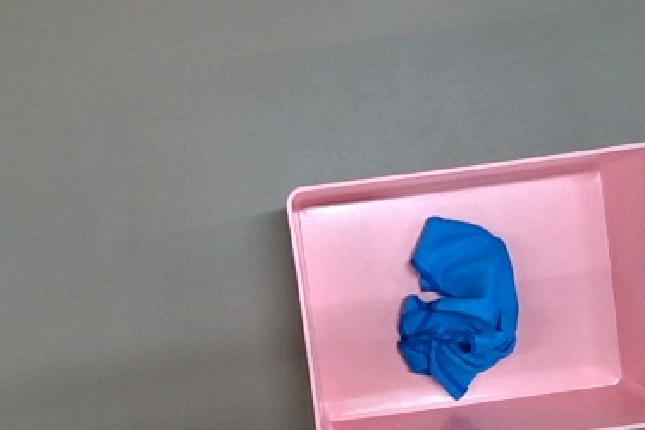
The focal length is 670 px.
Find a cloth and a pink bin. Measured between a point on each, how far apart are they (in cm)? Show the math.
Cloth: pixel (460, 332), depth ≈ 62.3 cm
Pink bin: pixel (597, 363), depth ≈ 66.4 cm
Offset across the image ≈ 15.4 cm
Depth offset = 66.4 - 62.3 = 4.1 cm
Distance = sqrt(offset across the image^2 + depth offset^2) = sqrt(15.4^2 + 4.1^2) = 15.9 cm
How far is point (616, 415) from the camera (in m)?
0.597
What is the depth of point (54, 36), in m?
0.649
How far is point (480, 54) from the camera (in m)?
0.645
